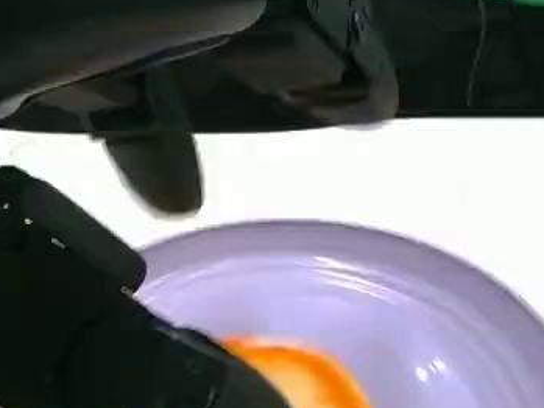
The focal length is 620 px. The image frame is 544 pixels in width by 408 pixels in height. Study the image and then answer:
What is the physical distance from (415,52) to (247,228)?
51.6cm

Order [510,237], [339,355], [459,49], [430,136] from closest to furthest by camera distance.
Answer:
[339,355] → [510,237] → [430,136] → [459,49]

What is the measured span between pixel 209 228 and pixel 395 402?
0.118m

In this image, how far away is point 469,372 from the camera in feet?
0.781

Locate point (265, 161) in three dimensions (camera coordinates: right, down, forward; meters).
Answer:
(-0.004, -0.031, 0.441)

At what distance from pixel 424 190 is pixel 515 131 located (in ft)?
0.499

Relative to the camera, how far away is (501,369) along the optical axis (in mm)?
234

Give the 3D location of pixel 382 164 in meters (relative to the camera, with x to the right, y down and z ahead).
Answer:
(0.079, -0.029, 0.441)

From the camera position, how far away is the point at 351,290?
0.939 feet

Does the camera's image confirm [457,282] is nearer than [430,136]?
Yes

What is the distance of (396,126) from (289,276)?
25.5 centimetres

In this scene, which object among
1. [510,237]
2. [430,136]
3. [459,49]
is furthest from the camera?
[459,49]

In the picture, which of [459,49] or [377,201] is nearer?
[377,201]

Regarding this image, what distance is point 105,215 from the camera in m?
0.364

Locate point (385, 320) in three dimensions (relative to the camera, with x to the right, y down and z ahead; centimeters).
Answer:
(5.0, 5.1, 27.0)

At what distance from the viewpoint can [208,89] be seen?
2.377ft

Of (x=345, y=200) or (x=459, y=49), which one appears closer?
(x=345, y=200)

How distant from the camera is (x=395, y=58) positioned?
0.743m

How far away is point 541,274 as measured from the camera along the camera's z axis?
316 mm

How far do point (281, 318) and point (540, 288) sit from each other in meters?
0.133

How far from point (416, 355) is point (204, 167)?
8.91 inches

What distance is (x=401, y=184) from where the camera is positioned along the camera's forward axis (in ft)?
1.351

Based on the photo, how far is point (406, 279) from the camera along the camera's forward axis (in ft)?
0.933
